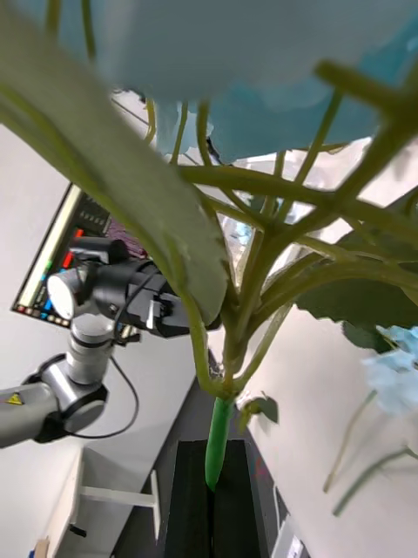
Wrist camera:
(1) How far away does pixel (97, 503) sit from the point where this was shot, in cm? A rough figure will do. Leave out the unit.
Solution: 308
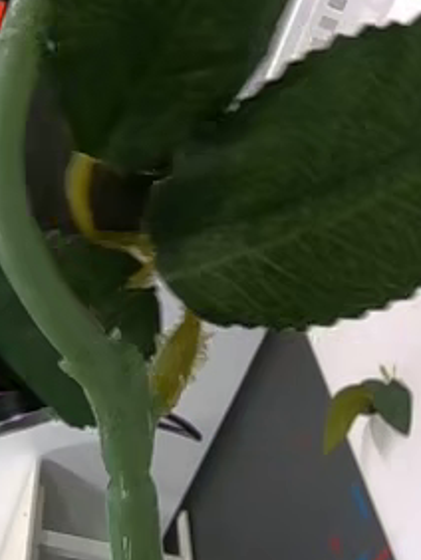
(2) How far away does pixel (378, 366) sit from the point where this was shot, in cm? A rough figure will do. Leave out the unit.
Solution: 75
